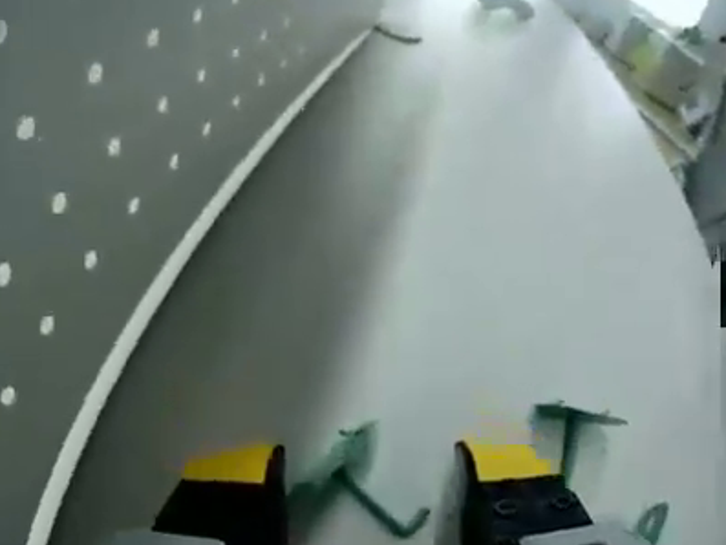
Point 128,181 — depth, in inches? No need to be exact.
4 inches
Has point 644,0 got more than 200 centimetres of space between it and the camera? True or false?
true
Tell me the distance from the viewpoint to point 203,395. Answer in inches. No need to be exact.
5 inches
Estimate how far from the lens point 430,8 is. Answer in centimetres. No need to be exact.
49 centimetres
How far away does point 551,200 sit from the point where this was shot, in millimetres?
235 millimetres
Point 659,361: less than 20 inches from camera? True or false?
true
